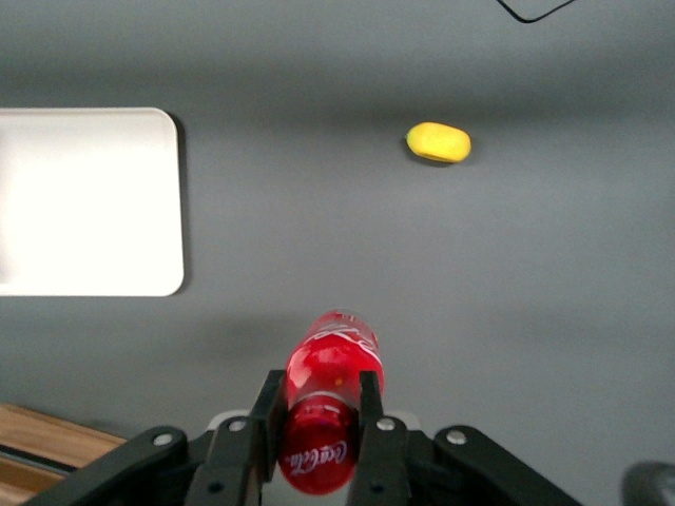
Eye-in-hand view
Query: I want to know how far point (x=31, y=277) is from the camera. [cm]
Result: 60.0
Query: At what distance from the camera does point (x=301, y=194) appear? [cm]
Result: 58.2
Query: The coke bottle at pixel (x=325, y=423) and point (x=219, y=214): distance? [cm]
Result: 50.3
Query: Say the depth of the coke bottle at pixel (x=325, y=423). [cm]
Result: 12.7
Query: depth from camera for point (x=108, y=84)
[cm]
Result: 56.7
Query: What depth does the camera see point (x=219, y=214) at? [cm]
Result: 58.7
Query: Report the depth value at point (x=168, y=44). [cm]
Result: 55.9
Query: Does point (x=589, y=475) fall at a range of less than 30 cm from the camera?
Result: Nope
